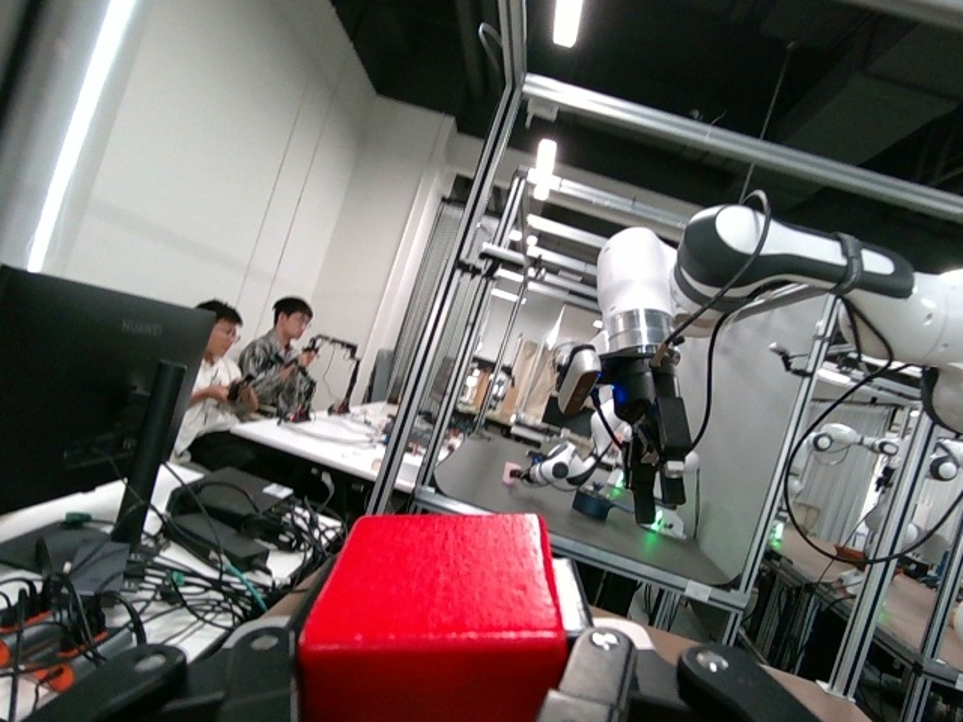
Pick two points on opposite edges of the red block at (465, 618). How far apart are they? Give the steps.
Physical size: about 4.9 cm
Endpoints: (309, 618), (560, 618)
Apparent size = 560 - 309 = 251 px
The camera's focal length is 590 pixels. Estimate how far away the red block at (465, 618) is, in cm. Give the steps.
Distance from the camera = focal length * physical size / apparent size = 590 * 4.9 / 251 = 11.5 cm
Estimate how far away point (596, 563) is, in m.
2.043
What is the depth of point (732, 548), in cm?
221.8
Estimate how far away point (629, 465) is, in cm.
70.3
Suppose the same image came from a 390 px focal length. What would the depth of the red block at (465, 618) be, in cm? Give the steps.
Distance from the camera = focal length * physical size / apparent size = 390 * 4.9 / 251 = 7.6 cm
